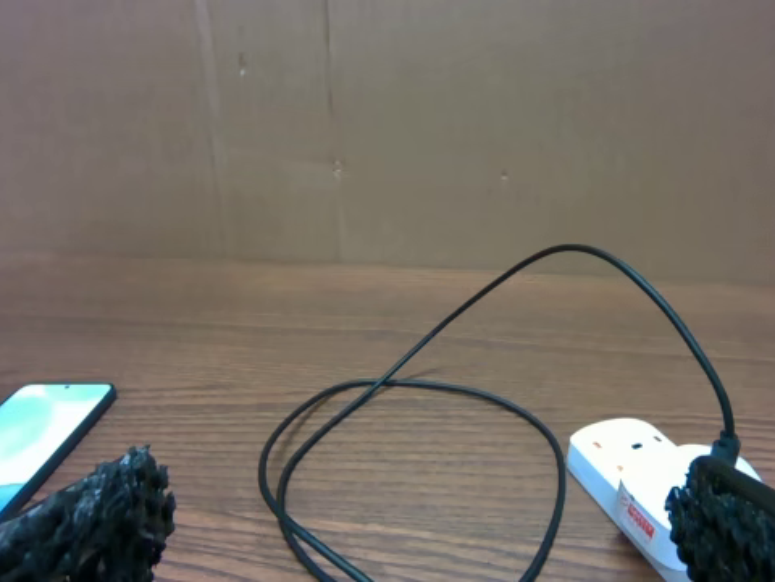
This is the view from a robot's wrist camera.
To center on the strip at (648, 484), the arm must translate right.
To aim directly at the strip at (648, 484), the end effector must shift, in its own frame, down.
